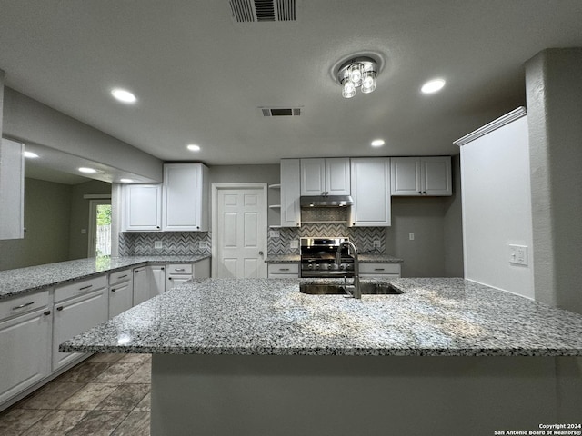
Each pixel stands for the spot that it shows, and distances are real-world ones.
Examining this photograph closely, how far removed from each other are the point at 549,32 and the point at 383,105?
37.4 inches

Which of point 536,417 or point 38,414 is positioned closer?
point 536,417

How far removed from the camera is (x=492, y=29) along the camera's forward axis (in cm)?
124

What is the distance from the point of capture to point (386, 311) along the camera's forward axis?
1.26m

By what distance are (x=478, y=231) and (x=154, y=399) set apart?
2.22 m

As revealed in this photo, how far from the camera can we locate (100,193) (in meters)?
5.67

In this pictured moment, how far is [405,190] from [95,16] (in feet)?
11.5

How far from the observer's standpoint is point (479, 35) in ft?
4.18

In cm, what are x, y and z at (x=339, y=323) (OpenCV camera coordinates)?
(21, 47, 111)

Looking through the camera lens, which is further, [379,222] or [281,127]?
[379,222]

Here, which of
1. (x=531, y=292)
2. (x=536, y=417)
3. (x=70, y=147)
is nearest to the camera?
(x=536, y=417)

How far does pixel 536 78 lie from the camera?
142cm

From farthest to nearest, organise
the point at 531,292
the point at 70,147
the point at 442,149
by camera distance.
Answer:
the point at 442,149 > the point at 70,147 > the point at 531,292

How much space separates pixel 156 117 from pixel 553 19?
8.67 feet

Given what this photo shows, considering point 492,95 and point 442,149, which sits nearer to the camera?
point 492,95

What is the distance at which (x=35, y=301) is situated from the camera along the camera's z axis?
6.48 feet

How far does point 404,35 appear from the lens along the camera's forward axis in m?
1.27

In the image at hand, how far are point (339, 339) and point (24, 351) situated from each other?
2445 mm

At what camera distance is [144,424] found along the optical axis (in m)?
1.75

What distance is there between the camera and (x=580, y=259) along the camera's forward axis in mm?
1319

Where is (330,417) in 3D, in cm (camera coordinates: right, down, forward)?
(18, 89, 112)

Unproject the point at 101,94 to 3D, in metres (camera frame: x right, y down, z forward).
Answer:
(-1.38, -0.90, 1.83)

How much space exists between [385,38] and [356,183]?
236cm
